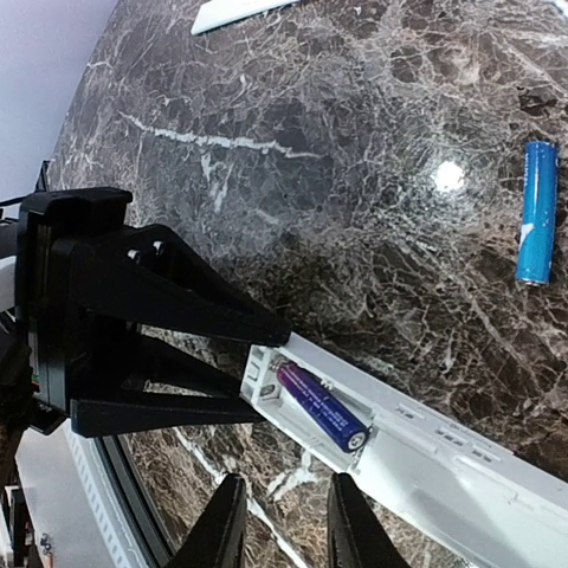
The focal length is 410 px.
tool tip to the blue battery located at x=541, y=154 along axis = 4.3 centimeters
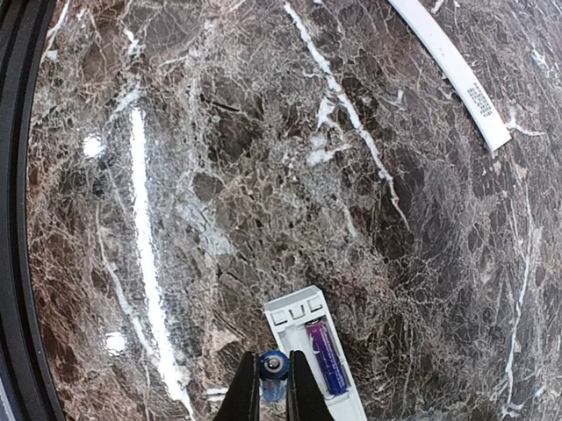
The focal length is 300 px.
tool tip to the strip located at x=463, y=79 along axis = 14.0 centimeters
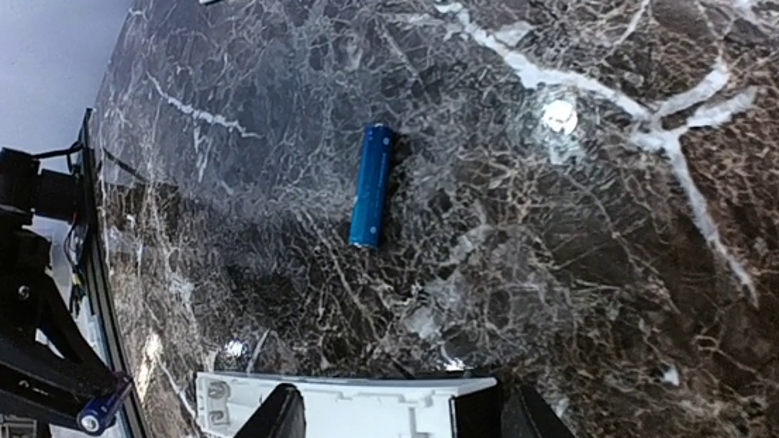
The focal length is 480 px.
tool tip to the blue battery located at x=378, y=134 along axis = 9.3 centimeters
